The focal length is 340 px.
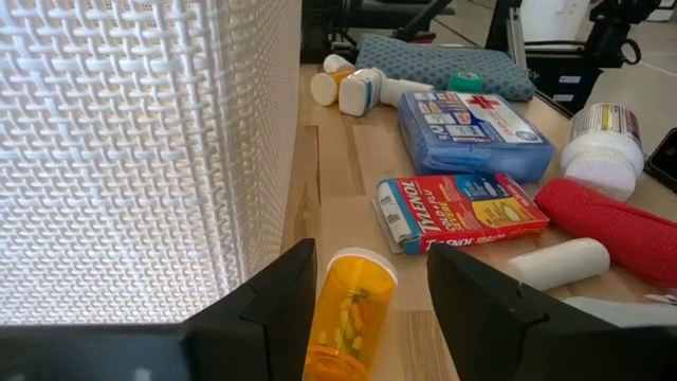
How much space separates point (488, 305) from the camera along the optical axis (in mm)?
70

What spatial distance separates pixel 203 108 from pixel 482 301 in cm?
10.6

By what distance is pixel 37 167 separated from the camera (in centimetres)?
13.0

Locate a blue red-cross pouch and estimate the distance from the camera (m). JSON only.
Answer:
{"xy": [474, 129], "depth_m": 0.409}

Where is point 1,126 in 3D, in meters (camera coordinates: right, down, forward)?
(-0.118, -0.023, 0.118)

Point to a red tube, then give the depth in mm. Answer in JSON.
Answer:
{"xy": [608, 216], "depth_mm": 297}

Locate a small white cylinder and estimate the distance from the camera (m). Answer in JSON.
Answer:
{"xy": [555, 264], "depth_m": 0.264}

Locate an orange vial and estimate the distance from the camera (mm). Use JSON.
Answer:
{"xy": [350, 316], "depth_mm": 215}

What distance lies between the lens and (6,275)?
0.17 meters

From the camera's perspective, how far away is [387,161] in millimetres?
429

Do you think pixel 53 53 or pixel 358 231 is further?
pixel 358 231

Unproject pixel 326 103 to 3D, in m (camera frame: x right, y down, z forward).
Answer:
(-0.025, -0.148, 0.559)

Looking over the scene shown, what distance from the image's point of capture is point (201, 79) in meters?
0.11

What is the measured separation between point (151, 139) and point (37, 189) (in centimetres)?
5.6

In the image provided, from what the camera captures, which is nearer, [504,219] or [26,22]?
[26,22]

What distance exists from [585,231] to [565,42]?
76.1 cm

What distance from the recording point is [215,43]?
0.11 m

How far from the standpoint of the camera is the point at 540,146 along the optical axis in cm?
38.2

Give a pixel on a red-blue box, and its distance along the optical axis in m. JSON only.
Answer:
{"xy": [460, 212], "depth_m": 0.317}

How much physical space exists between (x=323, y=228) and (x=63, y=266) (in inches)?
7.85

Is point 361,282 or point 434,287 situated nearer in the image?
point 434,287

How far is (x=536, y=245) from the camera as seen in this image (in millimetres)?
316
